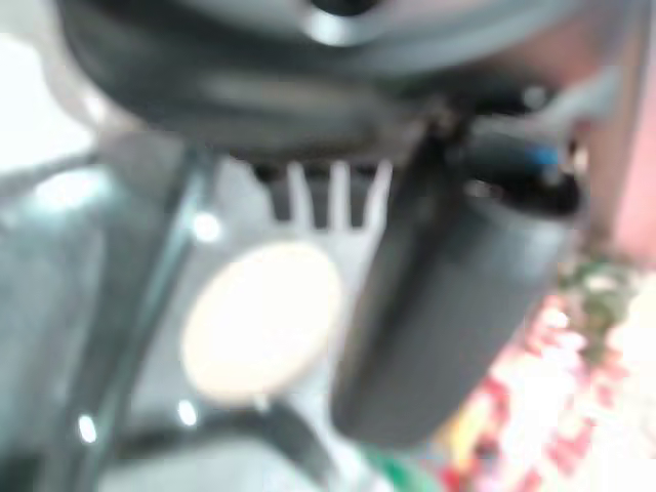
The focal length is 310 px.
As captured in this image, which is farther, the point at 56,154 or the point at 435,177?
the point at 56,154

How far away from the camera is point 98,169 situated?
0.209m

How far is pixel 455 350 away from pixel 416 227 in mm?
26

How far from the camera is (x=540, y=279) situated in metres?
0.051

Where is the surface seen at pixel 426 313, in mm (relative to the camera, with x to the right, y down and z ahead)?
(16, 10, 58)

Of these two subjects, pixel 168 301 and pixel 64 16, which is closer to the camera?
pixel 64 16

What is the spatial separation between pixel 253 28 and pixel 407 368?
0.064 m

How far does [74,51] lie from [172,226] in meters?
0.201

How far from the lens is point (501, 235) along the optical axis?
4.7 cm

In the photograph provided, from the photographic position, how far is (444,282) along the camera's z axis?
54 mm

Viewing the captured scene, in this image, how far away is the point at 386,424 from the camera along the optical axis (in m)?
0.079

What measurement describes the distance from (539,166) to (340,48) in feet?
0.131

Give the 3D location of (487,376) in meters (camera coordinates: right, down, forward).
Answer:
(0.030, 0.025, 0.065)

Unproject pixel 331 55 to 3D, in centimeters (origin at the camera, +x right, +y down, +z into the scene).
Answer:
(-0.2, -2.8, 4.2)

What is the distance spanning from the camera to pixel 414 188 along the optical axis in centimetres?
5.6

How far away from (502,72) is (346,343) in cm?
6.4

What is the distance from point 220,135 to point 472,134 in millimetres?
47

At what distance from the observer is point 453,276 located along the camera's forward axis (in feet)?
0.172

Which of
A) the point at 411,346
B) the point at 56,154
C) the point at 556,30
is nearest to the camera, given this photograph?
the point at 556,30

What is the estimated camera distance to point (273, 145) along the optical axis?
65mm

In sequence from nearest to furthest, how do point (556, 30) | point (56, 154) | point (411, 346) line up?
point (556, 30), point (411, 346), point (56, 154)

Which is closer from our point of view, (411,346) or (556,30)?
(556,30)

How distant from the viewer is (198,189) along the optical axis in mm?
235
